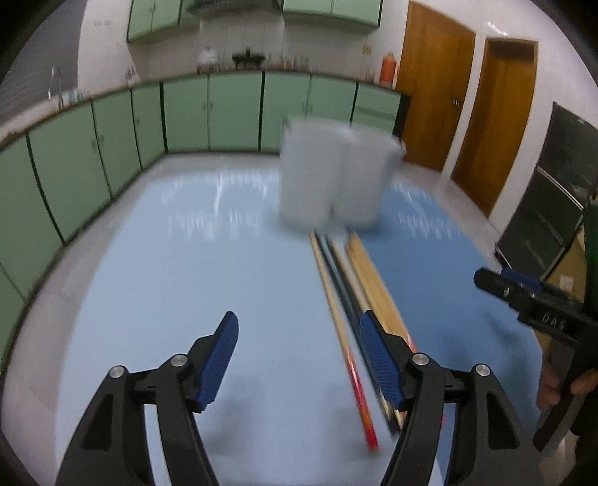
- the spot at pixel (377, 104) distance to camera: 1474 millimetres
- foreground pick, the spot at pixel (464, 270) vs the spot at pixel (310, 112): the spot at pixel (464, 270)
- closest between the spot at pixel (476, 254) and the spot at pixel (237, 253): the spot at pixel (237, 253)
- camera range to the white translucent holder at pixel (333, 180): 258 millimetres
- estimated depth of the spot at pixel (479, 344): 180 millimetres
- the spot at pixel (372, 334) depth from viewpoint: 97 millimetres
